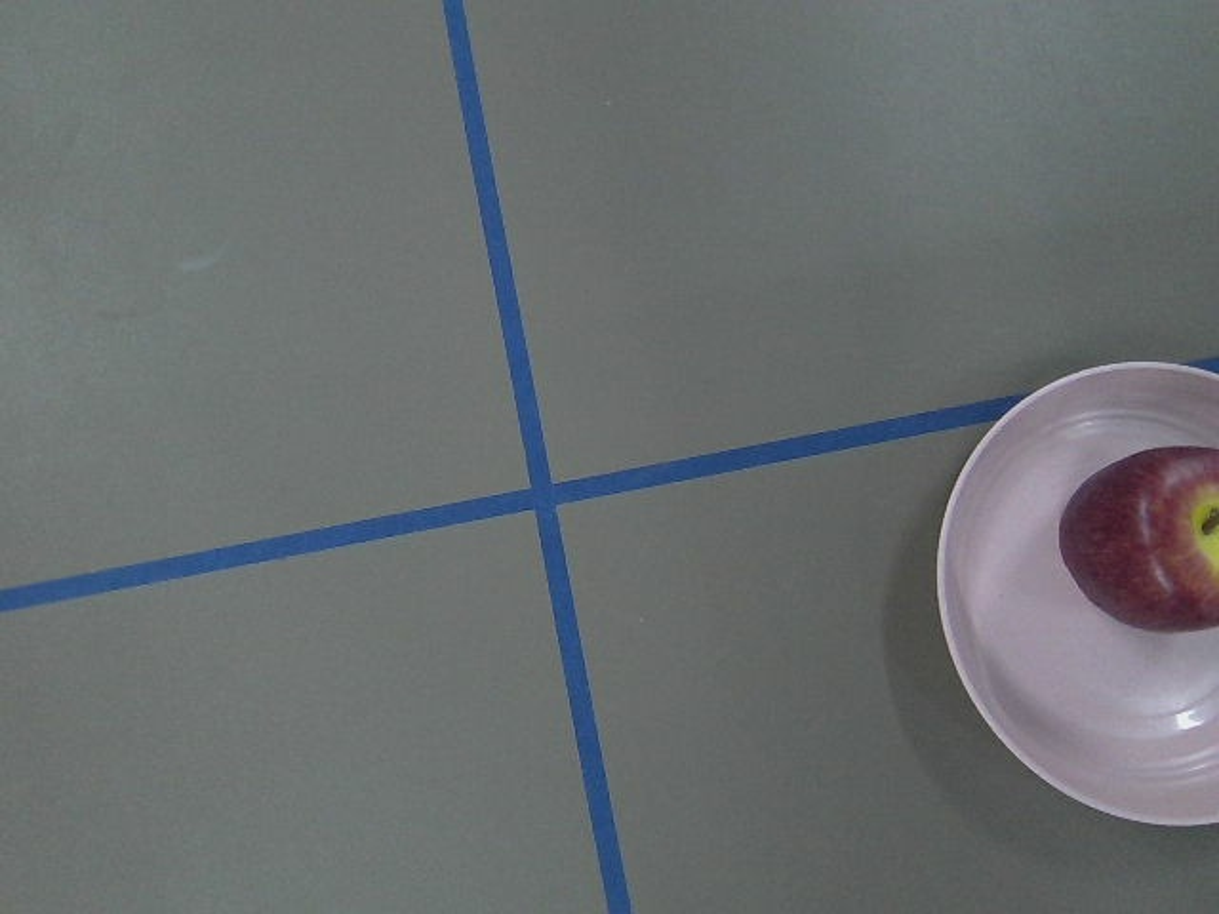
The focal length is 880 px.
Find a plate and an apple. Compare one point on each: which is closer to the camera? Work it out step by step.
Plate: at (1031, 648), depth: about 40.1 cm
Apple: at (1149, 537), depth: about 34.3 cm
Compare the depths: 34.3 < 40.1
Answer: apple
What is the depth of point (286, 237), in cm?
42.7
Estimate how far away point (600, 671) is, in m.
0.404
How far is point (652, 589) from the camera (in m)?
0.408
